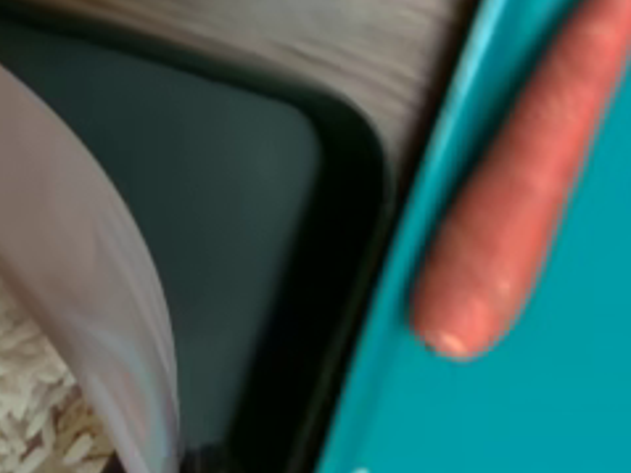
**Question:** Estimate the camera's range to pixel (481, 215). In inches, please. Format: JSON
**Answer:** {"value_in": 9.6}

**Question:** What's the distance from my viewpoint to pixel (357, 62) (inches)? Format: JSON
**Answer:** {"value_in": 9.7}

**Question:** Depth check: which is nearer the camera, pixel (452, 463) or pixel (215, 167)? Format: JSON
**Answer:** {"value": "pixel (215, 167)"}

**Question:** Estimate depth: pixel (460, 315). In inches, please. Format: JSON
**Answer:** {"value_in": 9.6}

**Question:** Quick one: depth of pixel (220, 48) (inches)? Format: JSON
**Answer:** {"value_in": 9.4}

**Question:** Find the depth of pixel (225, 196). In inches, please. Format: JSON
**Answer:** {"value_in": 9.8}

